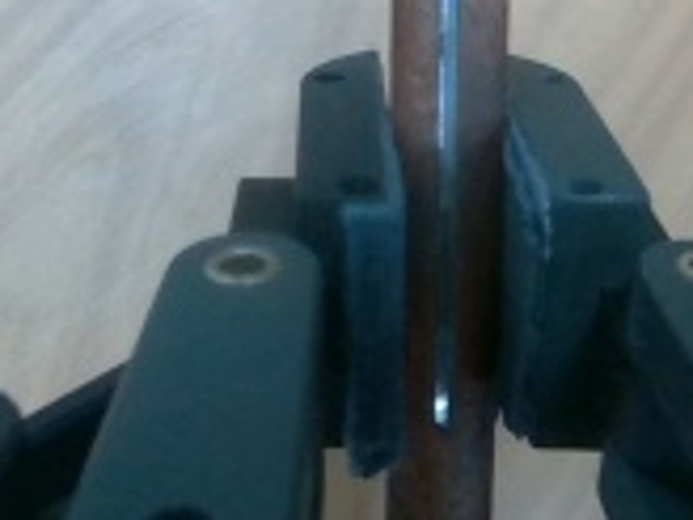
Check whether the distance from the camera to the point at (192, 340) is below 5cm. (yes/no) No.
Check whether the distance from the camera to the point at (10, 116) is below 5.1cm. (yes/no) No.
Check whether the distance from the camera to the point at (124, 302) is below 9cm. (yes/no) No.
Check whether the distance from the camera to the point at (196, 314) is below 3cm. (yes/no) No.
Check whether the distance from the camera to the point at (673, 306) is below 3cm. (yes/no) No.
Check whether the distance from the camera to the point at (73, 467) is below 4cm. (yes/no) No.
